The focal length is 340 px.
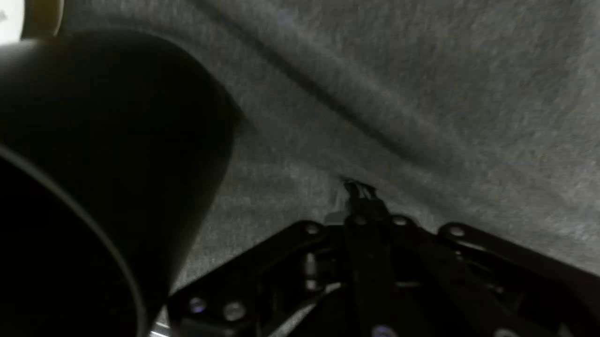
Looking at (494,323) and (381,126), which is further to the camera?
(381,126)

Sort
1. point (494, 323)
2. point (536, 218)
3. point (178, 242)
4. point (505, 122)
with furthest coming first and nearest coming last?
point (536, 218) → point (505, 122) → point (178, 242) → point (494, 323)

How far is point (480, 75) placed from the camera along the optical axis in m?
0.143

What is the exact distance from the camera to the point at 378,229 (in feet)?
0.421

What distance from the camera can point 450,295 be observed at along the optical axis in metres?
0.084

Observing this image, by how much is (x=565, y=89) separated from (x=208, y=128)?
15.0cm

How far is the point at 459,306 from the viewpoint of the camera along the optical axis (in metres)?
0.078

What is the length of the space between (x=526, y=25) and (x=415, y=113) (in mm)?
52

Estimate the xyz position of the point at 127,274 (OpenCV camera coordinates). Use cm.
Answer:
(-4.2, 2.5, 8.3)

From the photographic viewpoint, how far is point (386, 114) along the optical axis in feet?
0.511

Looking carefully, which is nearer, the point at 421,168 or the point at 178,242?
the point at 178,242

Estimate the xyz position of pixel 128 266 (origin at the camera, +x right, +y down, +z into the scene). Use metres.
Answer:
(-0.041, 0.023, 0.083)

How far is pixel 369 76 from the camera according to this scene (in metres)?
0.147

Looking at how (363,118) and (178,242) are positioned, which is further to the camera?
(363,118)

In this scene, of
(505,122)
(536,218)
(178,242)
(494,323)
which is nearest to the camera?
(494,323)

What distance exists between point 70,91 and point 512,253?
0.139 metres

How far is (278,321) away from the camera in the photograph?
10.6cm

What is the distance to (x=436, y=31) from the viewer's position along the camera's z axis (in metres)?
0.136

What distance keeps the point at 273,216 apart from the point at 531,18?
143 mm

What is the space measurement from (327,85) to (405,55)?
3.5cm

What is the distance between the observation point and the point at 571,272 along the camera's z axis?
0.330 ft

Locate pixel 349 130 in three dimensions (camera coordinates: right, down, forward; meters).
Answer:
(0.023, -0.019, 0.162)

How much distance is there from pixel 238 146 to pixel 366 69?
0.071 metres
